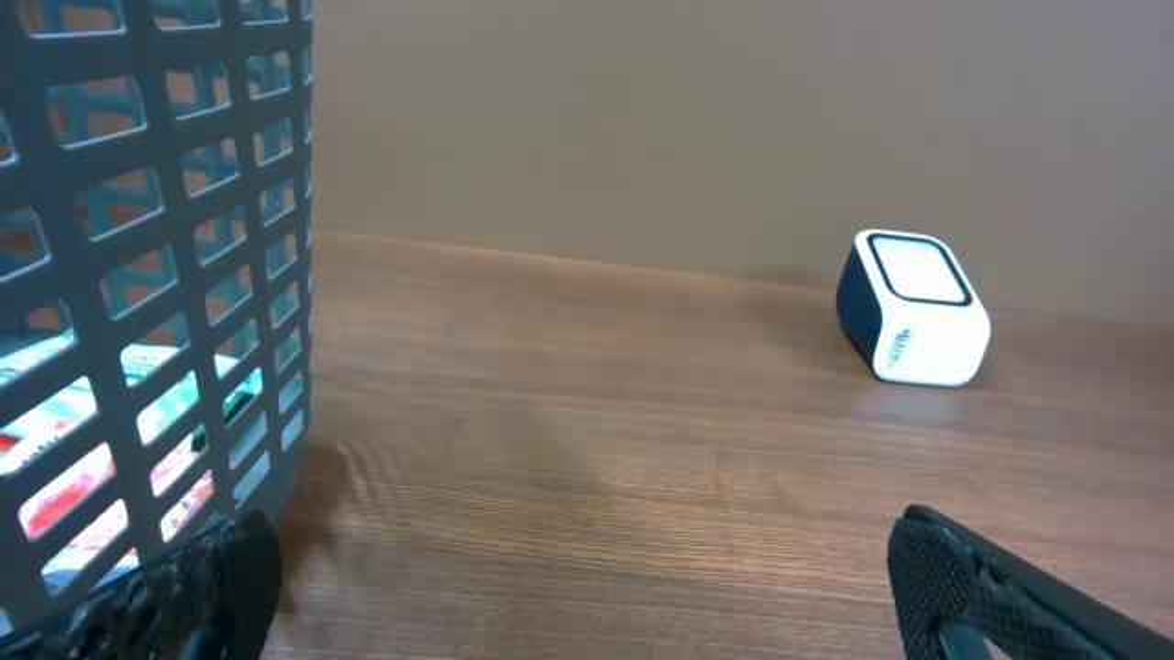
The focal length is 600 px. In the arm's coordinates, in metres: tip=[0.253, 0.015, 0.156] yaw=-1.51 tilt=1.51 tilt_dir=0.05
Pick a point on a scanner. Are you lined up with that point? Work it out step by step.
Scanner: pixel (912, 307)
Where the gripper would land if lowered straight down: below the image
Error right in the image ≈ 0.264 m
Error up in the image ≈ 0.342 m
Image right, in the arm's axes = (cos(yaw), sin(yaw)) = (cos(-1.51), sin(-1.51)) = (0.061, -0.998)
Image up, in the arm's axes = (-sin(yaw), cos(yaw)) = (0.998, 0.061)
Move = error right × image right + error up × image up = 0.264 × (0.061, -0.998) + 0.342 × (0.998, 0.061) = (0.357, -0.243) m
New position = tip + move = (0.253, 0.015) + (0.357, -0.243) = (0.610, -0.228) m
Length of the move = √(0.357² + (-0.243)²) = 0.432 m
Lined up (within 0.02 m)? 0.432 ≥ 0.02, so no
